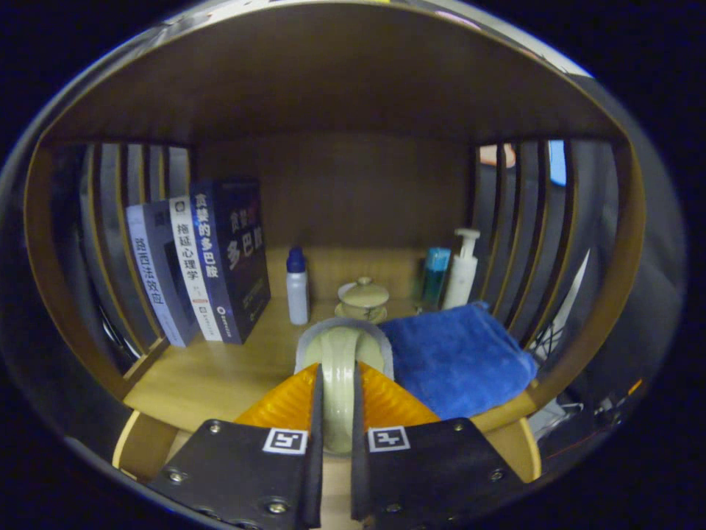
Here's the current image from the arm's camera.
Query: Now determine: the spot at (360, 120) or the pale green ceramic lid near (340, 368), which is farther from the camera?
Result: The spot at (360, 120)
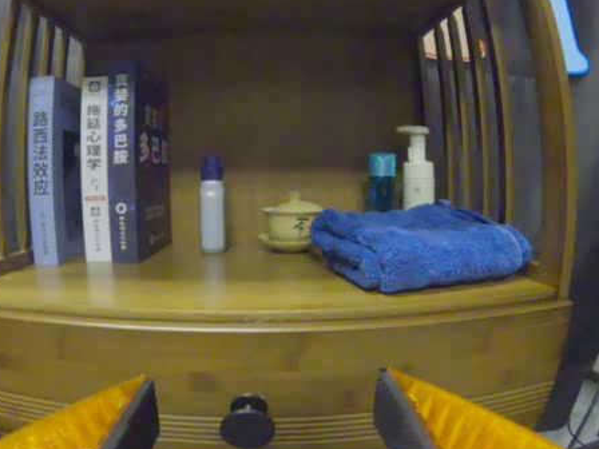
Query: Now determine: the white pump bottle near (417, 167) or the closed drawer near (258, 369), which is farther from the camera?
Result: The white pump bottle
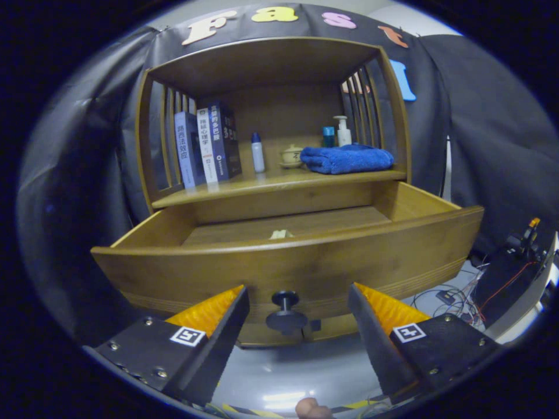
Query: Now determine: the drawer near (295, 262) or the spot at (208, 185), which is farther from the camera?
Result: The spot at (208, 185)
